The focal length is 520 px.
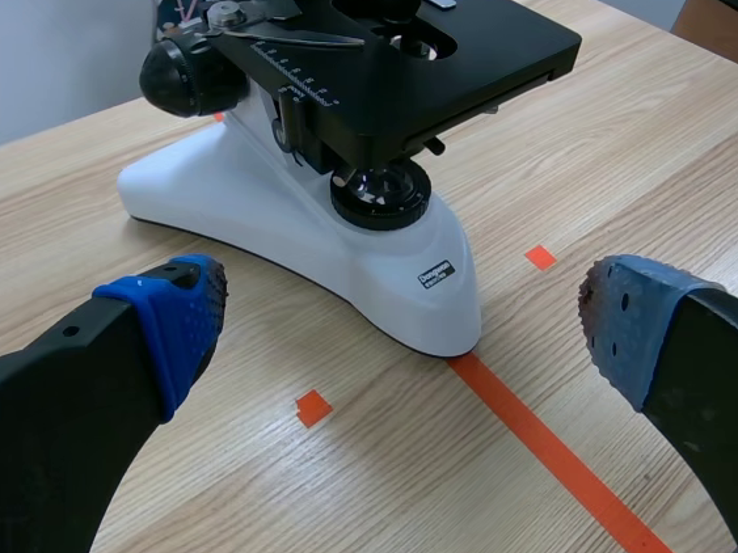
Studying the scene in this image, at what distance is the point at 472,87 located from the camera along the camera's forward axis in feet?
0.734

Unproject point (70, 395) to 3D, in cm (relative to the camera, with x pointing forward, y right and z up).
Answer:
(7.7, -4.5, -1.8)

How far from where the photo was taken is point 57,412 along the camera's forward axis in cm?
7.4

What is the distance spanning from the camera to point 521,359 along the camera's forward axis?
1.155 feet

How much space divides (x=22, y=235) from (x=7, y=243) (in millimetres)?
13

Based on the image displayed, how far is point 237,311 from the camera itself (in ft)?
1.213

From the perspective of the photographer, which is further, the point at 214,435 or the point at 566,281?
the point at 566,281

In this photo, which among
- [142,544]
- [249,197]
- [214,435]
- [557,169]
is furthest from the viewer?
[557,169]

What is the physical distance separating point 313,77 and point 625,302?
0.173m

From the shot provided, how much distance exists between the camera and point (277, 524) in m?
0.281

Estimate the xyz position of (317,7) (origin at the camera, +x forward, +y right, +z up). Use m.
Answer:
(0.267, -0.027, 0.140)

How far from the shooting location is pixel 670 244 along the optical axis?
1.398 ft

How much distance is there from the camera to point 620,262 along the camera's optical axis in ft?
0.349

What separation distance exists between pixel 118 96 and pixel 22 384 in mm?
1615

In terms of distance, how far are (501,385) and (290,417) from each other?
0.138 m

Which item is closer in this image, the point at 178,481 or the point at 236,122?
the point at 178,481

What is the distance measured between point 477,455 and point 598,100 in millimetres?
430

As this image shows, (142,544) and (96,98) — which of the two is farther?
(96,98)

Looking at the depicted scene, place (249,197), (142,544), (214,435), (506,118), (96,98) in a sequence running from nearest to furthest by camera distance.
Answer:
(142,544), (214,435), (249,197), (506,118), (96,98)

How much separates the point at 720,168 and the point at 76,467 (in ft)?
1.897

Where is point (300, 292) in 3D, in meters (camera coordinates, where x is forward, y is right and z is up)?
(0.382, -0.051, -0.012)

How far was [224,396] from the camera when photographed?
328 millimetres

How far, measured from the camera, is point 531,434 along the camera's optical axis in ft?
1.045
